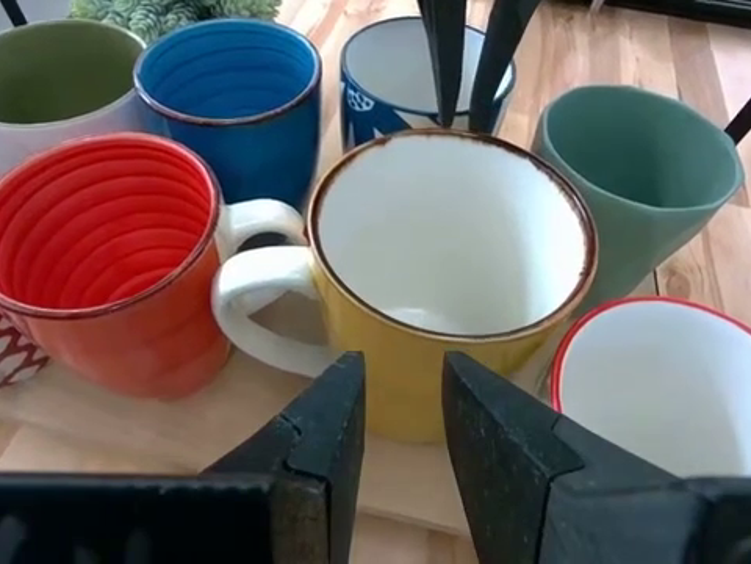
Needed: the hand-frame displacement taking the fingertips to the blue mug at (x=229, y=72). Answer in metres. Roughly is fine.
left 0.08, up 0.07, forward 0.19
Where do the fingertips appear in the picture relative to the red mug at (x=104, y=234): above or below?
below
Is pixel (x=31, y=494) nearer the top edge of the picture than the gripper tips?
no
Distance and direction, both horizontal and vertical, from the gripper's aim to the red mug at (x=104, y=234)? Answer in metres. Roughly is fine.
left 0.12, up 0.00
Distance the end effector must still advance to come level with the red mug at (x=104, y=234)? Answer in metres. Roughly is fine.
0.12
